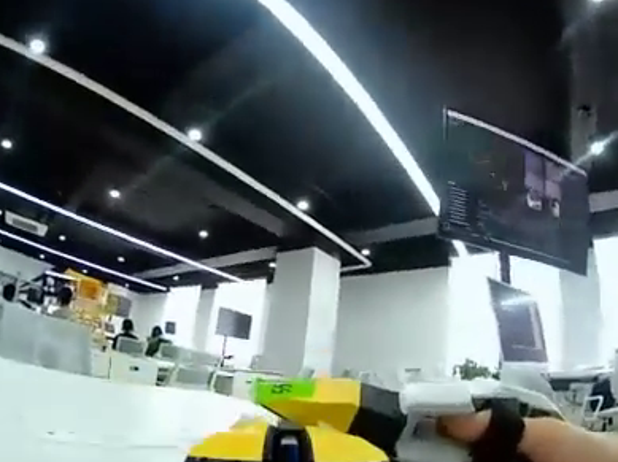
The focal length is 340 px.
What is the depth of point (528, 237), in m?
0.74
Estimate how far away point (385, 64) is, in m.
2.05
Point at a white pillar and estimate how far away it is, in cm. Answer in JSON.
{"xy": [305, 286], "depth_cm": 454.7}
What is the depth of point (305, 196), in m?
3.92
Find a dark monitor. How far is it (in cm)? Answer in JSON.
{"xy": [513, 199], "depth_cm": 73.9}
